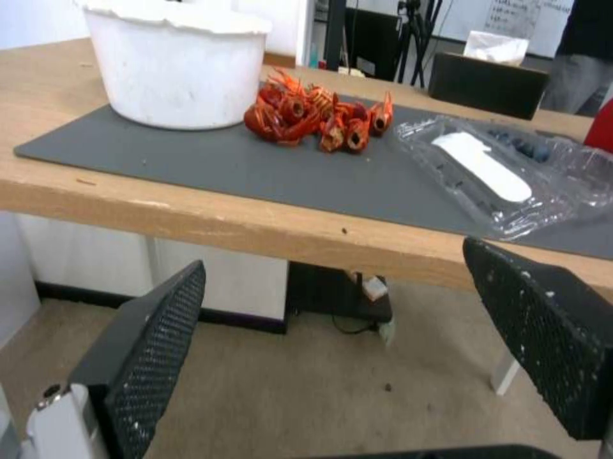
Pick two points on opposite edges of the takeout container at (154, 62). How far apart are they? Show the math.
Physical span: about 17.7 cm
Edge pixels: (96, 56), (259, 74)
Span in the image = sqrt((259 - 96)^2 + (74 - 56)^2) = 164 px
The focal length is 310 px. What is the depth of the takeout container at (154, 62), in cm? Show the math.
Depth = focal length * physical span / span in the image = 310 * 17.7 / 164 = 33.5 cm
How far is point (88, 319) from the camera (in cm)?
116.8
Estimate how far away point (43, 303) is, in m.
1.189
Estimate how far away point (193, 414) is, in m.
0.934
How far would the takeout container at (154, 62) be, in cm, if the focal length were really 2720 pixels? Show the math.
Depth = focal length * physical span / span in the image = 2720 * 17.7 / 164 = 293.6 cm
